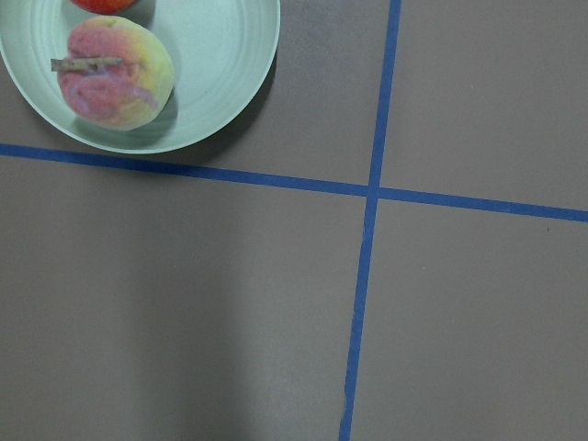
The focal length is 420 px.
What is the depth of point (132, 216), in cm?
37.5
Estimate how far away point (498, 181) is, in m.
0.392
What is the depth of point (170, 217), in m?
0.377
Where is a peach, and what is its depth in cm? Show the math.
Pixel: (115, 75)
Edges: (83, 119), (145, 28)
Size in pixels = sqrt((145 - 83)**2 + (119 - 28)**2) = 110 px
True size ~ 7.9 cm
Depth = focal length * true size / size in pixels = 420 * 7.9 / 110 = 30.2 cm
